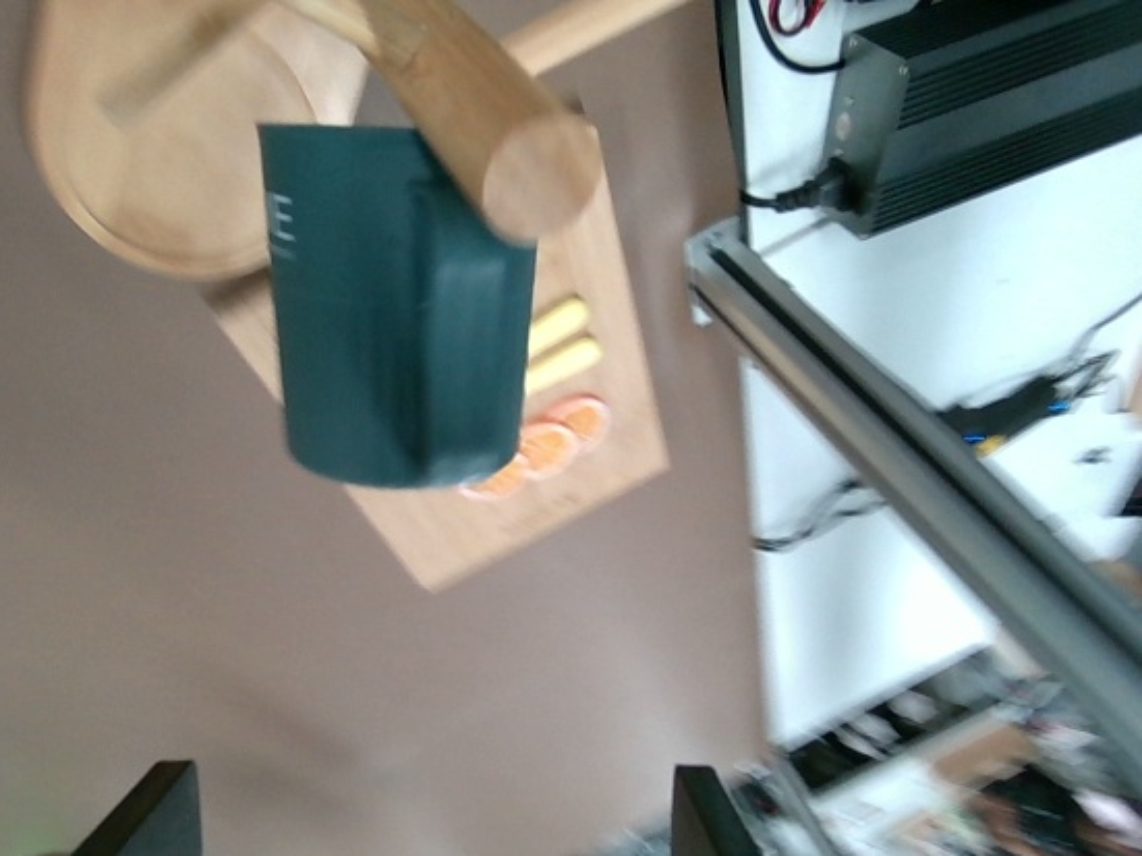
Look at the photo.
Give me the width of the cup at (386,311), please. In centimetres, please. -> 6.3 cm
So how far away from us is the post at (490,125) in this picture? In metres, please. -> 0.143 m
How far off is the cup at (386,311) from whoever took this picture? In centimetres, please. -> 18.6 cm
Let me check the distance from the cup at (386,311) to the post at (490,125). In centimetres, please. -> 5.4 cm
